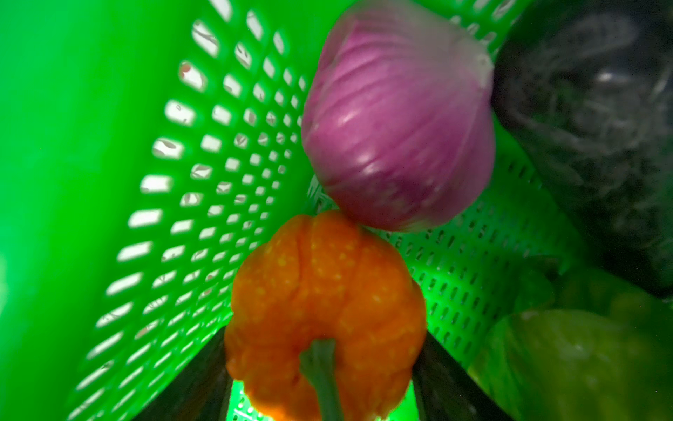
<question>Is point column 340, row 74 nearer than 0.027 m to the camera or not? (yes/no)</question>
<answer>no</answer>
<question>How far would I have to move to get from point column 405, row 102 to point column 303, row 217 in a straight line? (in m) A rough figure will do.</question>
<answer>In the real scene, point column 405, row 102 and point column 303, row 217 are separated by 0.05 m, point to point.</answer>
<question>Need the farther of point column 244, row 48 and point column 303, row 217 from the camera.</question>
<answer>Of point column 244, row 48 and point column 303, row 217, the more distant from the viewpoint is point column 303, row 217.</answer>
